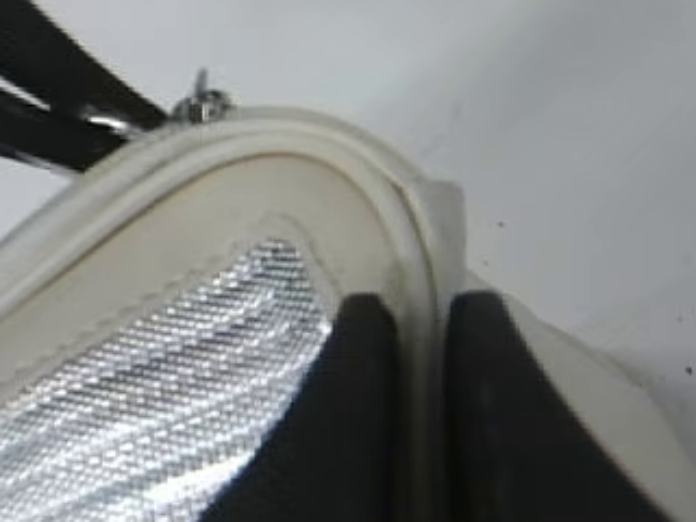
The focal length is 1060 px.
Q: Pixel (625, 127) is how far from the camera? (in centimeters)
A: 25.8
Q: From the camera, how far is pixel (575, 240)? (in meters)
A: 0.256
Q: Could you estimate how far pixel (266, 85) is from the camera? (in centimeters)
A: 32.7
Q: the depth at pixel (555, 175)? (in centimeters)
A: 26.4
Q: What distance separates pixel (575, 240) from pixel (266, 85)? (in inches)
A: 4.6
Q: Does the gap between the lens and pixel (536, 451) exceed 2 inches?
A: Yep.
